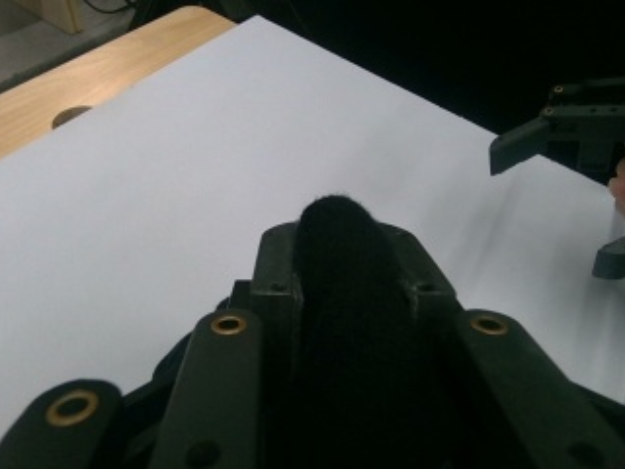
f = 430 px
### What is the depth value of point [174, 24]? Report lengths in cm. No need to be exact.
about 51 centimetres

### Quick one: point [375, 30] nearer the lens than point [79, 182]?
no

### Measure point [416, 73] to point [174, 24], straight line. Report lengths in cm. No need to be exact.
about 53 centimetres

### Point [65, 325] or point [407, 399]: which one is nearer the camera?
point [407, 399]

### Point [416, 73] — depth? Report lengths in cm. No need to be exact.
about 87 centimetres

